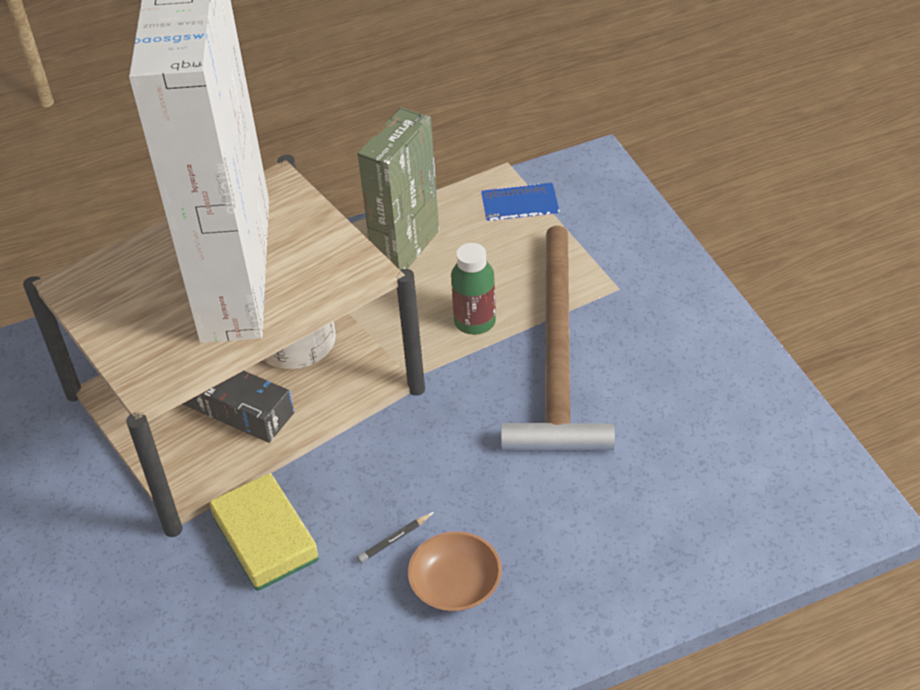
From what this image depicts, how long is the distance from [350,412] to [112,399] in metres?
0.250

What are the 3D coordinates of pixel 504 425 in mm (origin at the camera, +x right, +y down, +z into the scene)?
(44, 79, 1402)

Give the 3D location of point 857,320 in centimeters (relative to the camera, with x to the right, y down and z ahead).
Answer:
(69.1, -4.3, 247.4)

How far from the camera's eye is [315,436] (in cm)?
142.4

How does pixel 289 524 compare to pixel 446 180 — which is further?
pixel 446 180

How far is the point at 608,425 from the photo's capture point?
1396 millimetres

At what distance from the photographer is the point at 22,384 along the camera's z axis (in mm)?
1504

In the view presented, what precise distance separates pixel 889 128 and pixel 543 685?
190.7cm

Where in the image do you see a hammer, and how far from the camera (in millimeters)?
(557,370), 1448 millimeters

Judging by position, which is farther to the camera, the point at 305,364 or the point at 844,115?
the point at 844,115

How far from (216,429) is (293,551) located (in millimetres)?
188

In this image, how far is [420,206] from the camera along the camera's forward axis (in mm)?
1566

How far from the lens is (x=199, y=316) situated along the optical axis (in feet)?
4.190

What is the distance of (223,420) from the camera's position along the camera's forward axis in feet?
4.712

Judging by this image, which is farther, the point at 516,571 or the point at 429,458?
the point at 429,458

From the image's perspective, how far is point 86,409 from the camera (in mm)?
1467

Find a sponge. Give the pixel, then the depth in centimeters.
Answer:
[264,532], 132.8 centimeters

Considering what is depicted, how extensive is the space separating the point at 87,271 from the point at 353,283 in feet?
0.855

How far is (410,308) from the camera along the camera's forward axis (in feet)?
4.501
